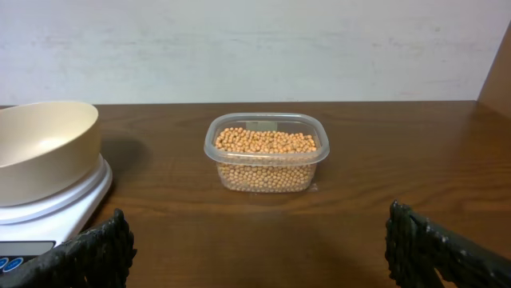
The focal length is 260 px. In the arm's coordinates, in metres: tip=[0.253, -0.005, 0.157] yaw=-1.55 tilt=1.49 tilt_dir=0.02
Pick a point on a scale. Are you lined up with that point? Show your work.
Scale: pixel (40, 223)
Spot straight below the gripper: below the picture
Gap right in the picture ~ -0.234 m
Gap up in the picture ~ 0.135 m
Picture right, in the arm's axes = (cos(yaw), sin(yaw)) = (cos(-1.55), sin(-1.55)) = (0.021, -1.000)
Picture up, in the arm's axes = (-sin(yaw), cos(yaw)) = (1.000, 0.021)
Move = gap right * picture right + gap up * picture up = -0.234 * (0.021, -1.000) + 0.135 * (1.000, 0.021) = (0.130, 0.237) m
Target = tip + move = (0.253, -0.005) + (0.130, 0.237) = (0.383, 0.232) m
Distance to move = sqrt(0.130**2 + 0.237**2) = 0.270 m
Lined up (within 0.02 m)? 0.270 >= 0.02, so no
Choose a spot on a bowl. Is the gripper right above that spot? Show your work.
Bowl: pixel (50, 137)
Spot straight below the gripper: below the picture
Gap right in the picture ~ -0.291 m
Gap up in the picture ~ 0.257 m
Picture right, in the arm's axes = (cos(yaw), sin(yaw)) = (cos(-1.55), sin(-1.55)) = (0.021, -1.000)
Picture up, in the arm's axes = (-sin(yaw), cos(yaw)) = (1.000, 0.021)
Move = gap right * picture right + gap up * picture up = -0.291 * (0.021, -1.000) + 0.257 * (1.000, 0.021) = (0.251, 0.296) m
Target = tip + move = (0.253, -0.005) + (0.251, 0.296) = (0.504, 0.291) m
Distance to move = sqrt(0.251**2 + 0.296**2) = 0.388 m
Lined up (within 0.02 m)? 0.388 >= 0.02, so no
